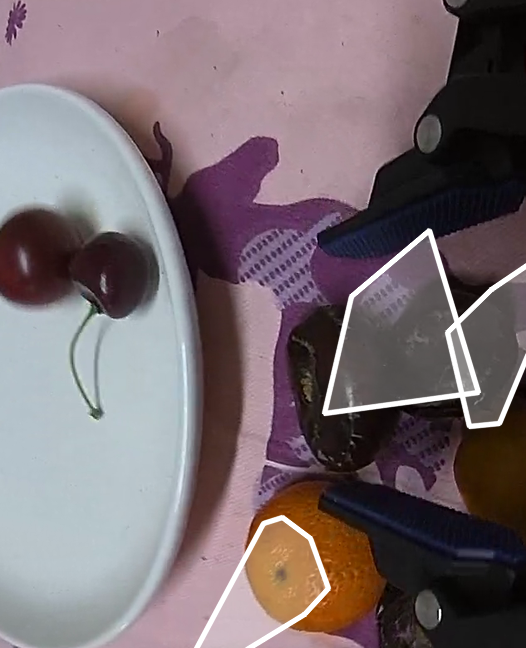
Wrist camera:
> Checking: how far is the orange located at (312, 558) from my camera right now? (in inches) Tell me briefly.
Its depth is about 4.8 inches.
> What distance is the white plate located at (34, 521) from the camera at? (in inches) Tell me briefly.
The depth is 8.6 inches.
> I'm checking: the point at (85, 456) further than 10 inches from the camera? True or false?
False.
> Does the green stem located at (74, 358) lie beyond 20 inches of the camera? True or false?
False.
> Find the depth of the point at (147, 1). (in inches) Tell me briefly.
It's about 7.0 inches away.
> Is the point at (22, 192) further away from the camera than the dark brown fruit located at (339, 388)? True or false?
True.
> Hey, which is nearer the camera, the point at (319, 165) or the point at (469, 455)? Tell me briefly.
The point at (469, 455).
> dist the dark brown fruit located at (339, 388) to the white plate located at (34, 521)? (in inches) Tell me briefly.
About 7.1 inches.
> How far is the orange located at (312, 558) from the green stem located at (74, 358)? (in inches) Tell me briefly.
approx 5.1 inches
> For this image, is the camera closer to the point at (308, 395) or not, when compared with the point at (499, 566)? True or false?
False.
